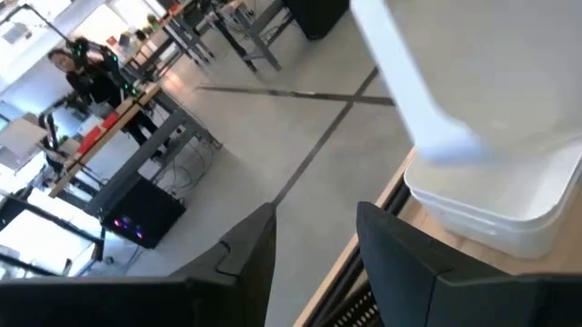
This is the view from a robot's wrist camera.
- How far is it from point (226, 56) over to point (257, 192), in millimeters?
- They're about 3658 mm apart.
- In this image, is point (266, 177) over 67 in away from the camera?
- yes
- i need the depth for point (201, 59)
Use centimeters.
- Looks like 453.4 cm.
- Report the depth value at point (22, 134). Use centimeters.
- Its depth is about 233.9 cm.
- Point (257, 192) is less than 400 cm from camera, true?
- yes
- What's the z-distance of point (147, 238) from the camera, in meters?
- Its depth is about 2.698 m.
